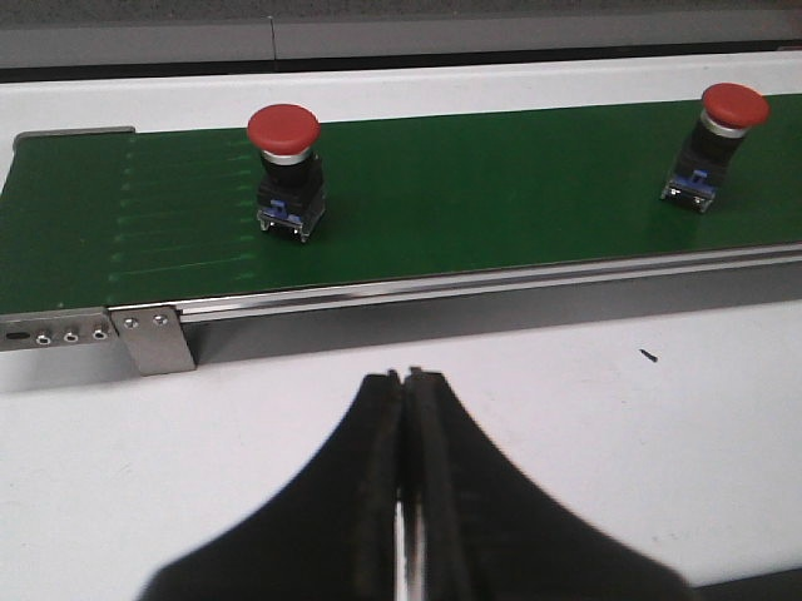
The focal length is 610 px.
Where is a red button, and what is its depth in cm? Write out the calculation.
Pixel: (285, 130)
Edge pixels: (247, 129), (320, 129)
Apparent size = 320 - 247 = 73 px
True size: about 3.7 cm
Distance from the camera = focal length * true size / apparent size = 610 * 3.7 / 73 = 30.9 cm
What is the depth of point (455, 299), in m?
0.438
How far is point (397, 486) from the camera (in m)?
0.098
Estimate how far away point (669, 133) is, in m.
0.458
